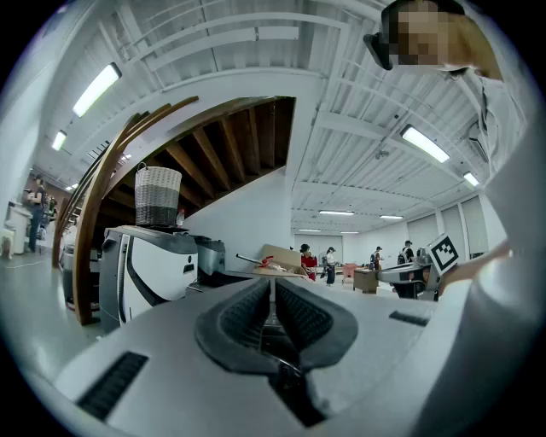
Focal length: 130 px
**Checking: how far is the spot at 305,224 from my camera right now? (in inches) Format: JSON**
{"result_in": 189.5}

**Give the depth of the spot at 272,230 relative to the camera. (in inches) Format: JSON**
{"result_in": 80.2}

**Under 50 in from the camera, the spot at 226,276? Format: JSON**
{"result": true}

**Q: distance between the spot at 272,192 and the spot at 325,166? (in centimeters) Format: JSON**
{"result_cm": 119.7}

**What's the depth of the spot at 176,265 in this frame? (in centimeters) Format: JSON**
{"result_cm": 66.0}

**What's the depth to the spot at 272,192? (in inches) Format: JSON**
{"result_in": 85.6}

